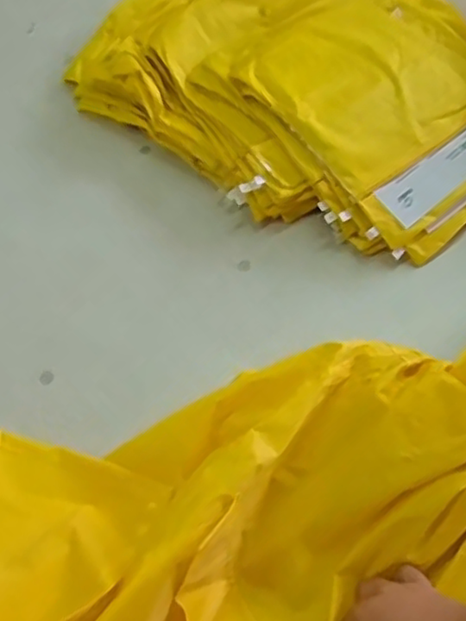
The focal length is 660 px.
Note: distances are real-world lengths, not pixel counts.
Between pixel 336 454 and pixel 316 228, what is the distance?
0.992 ft

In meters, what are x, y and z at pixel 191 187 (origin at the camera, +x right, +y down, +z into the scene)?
(-0.052, -0.153, 0.814)

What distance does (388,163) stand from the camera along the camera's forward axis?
757mm

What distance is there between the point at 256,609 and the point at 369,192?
1.475 feet

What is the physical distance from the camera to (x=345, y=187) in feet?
2.434

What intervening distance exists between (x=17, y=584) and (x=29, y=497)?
0.284 ft

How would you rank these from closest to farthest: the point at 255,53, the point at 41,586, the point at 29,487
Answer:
1. the point at 41,586
2. the point at 29,487
3. the point at 255,53

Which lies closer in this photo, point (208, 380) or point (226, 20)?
point (208, 380)

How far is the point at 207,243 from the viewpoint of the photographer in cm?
76.9

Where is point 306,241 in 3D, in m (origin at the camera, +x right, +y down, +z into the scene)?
(0.086, -0.081, 0.764)

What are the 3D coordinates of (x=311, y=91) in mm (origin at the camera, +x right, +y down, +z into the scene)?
(96, -264, 787)

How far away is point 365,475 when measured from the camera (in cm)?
54.5

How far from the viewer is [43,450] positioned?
0.608m

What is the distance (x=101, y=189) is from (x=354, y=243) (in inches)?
12.33

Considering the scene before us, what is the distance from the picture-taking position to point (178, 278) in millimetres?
739

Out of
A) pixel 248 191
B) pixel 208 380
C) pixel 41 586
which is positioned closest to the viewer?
pixel 41 586

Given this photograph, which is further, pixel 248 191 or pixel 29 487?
pixel 248 191

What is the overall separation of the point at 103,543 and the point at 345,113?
1.770 feet

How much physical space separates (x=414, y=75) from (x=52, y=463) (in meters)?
0.625

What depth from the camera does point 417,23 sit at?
0.866m

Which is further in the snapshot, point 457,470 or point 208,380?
point 208,380

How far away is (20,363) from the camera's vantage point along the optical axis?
2.277 feet

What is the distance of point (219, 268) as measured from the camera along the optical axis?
0.752 meters
